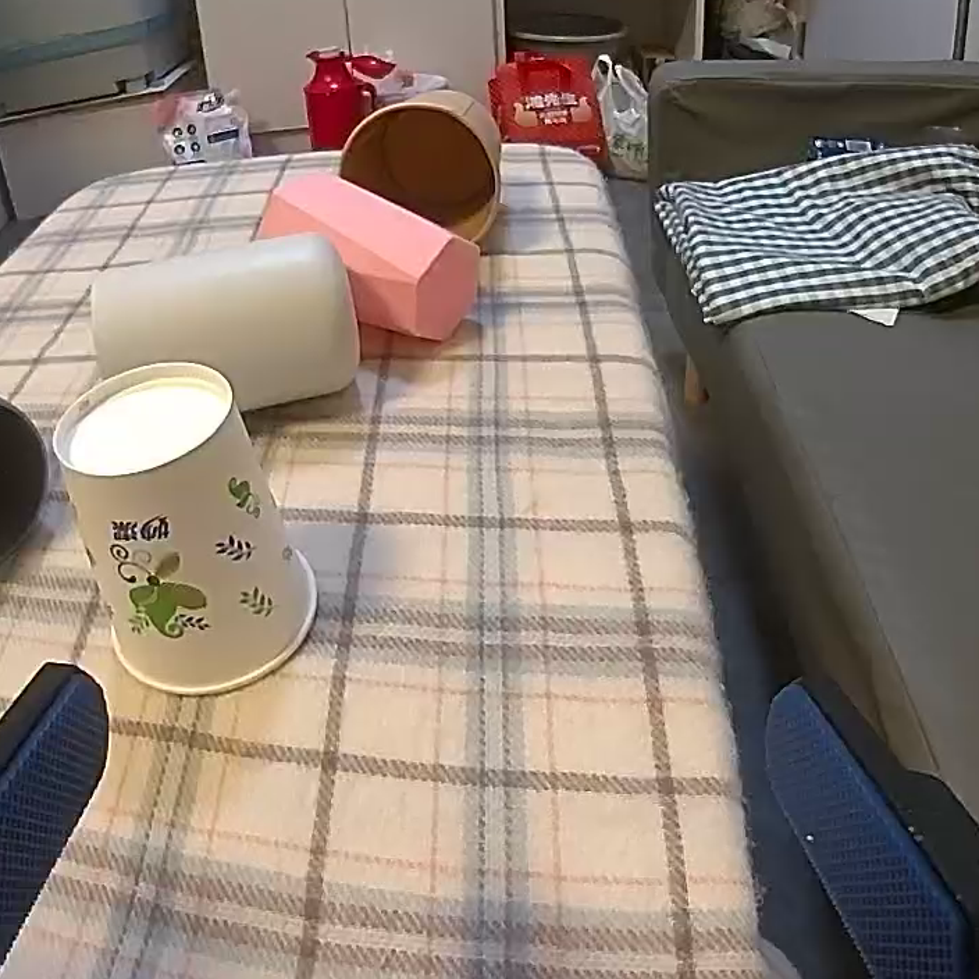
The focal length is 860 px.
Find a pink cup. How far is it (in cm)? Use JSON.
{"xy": [373, 255], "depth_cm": 37.7}
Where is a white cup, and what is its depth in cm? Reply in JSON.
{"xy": [227, 324], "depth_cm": 32.2}
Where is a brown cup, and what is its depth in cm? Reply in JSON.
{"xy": [429, 164], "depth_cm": 50.5}
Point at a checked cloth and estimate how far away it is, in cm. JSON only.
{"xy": [887, 234], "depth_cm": 82.5}
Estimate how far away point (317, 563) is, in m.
0.297
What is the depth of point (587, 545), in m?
0.294
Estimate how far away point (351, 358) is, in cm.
34.3
